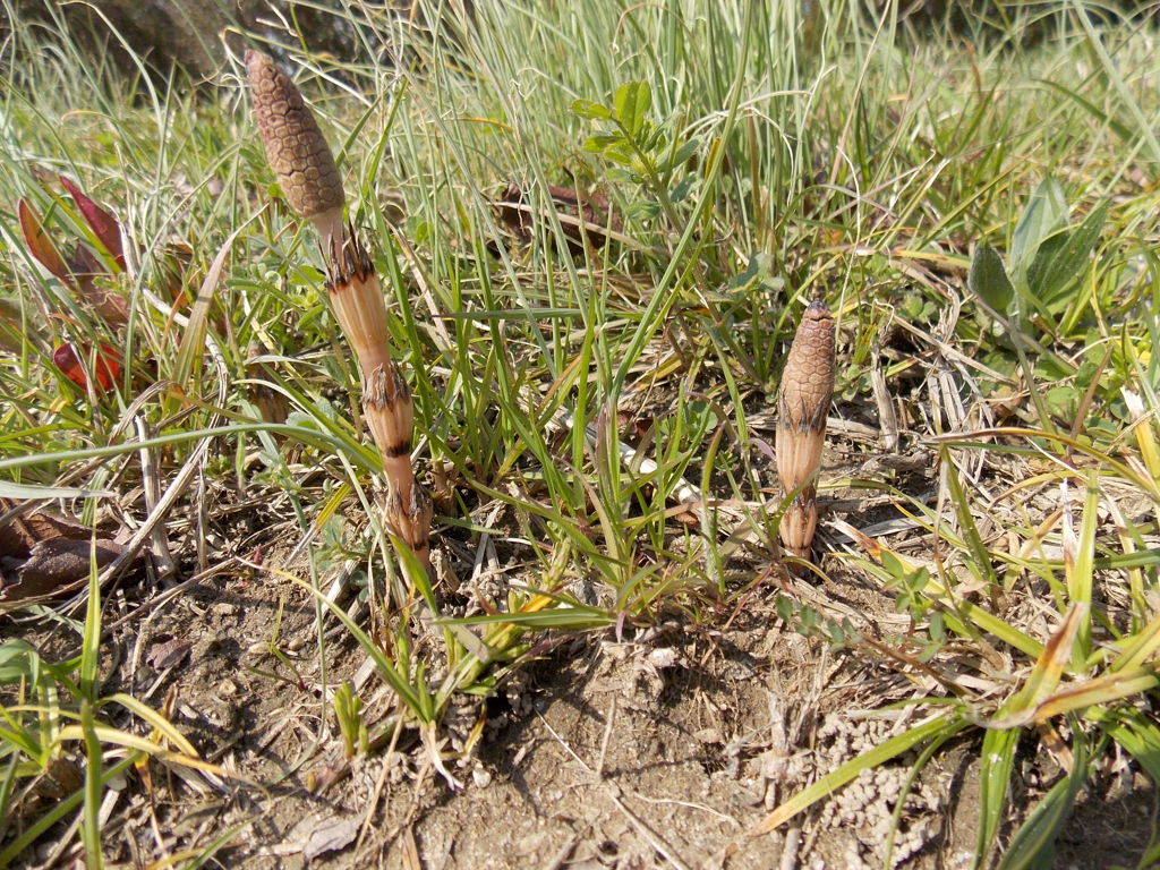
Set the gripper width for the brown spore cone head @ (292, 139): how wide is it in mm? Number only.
10

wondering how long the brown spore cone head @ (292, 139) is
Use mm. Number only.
31

